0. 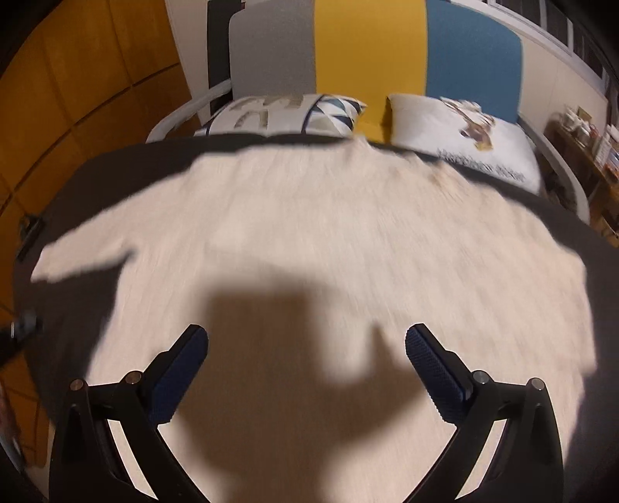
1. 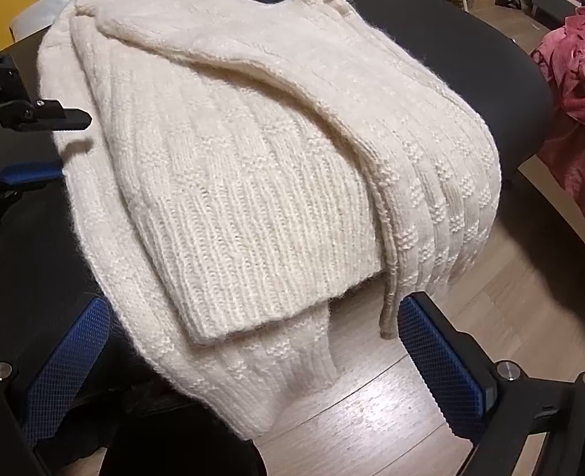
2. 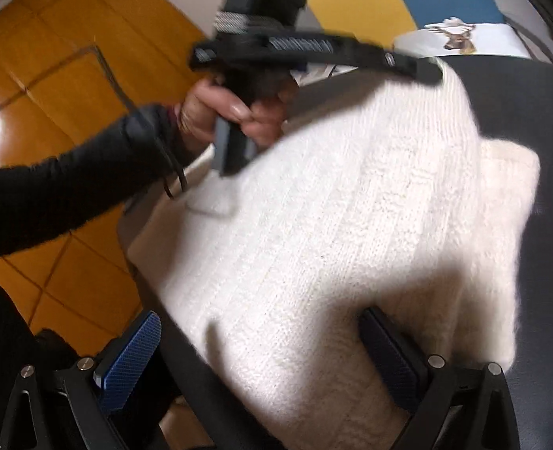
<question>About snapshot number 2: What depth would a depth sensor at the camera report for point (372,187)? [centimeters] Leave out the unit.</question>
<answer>17</answer>
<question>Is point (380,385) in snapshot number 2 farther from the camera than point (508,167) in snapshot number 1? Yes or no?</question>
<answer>No</answer>
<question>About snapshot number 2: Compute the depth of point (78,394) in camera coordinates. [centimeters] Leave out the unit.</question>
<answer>4</answer>
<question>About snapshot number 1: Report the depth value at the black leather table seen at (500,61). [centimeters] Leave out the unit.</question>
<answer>29</answer>
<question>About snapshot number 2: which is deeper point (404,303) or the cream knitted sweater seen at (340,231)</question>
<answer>cream knitted sweater seen at (340,231)</answer>
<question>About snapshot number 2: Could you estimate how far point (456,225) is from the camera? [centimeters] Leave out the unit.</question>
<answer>12</answer>
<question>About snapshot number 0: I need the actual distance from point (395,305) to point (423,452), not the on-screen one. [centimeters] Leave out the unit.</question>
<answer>10</answer>
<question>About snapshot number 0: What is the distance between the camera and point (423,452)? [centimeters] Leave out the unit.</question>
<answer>9</answer>
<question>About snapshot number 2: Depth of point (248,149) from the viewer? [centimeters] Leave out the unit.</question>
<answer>24</answer>
